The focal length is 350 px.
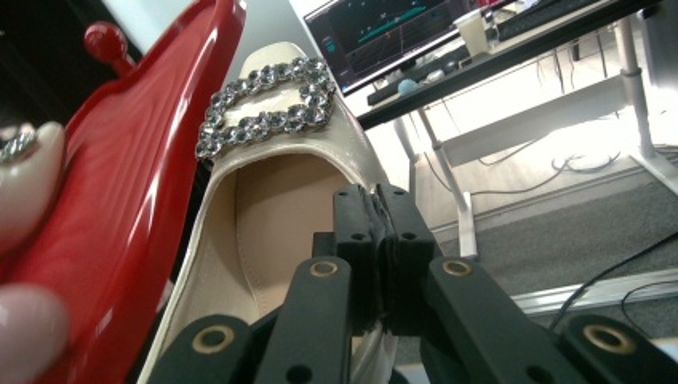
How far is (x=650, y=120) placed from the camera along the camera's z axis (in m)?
1.365

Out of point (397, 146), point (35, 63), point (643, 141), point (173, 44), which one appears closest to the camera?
point (173, 44)

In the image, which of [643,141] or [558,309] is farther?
[643,141]

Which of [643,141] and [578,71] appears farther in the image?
[578,71]

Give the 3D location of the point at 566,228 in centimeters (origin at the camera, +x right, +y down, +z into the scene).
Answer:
(88.4, 14.1, 133.7)

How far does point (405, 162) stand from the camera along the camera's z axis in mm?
2333

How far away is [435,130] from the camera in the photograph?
5.196 ft

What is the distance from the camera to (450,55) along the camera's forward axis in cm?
129.1

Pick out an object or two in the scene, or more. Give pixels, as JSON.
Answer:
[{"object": "beige shoe", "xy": [264, 208]}]

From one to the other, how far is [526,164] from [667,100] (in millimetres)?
592

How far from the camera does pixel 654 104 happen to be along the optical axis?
1.365 m

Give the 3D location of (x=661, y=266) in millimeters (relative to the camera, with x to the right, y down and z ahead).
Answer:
(976, 226, 1044)

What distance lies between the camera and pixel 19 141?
28.2 cm

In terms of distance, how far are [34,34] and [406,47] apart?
1.349m

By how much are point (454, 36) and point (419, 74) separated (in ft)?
0.887

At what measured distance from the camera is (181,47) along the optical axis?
0.264 m

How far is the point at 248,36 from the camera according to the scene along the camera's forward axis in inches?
58.24

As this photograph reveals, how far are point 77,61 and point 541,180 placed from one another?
2017mm
